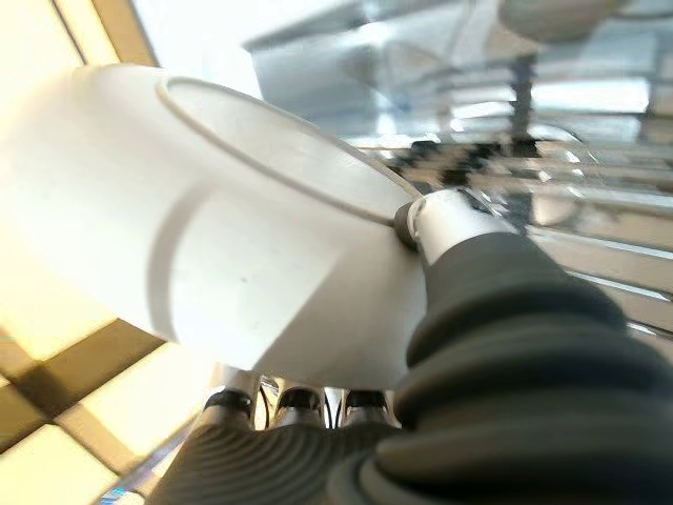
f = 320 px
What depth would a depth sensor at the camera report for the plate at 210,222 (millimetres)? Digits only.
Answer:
84
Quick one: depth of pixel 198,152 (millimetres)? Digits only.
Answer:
89
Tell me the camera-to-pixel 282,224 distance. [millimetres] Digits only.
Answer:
89
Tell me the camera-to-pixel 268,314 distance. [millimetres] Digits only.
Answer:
86
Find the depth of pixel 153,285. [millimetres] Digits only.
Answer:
81
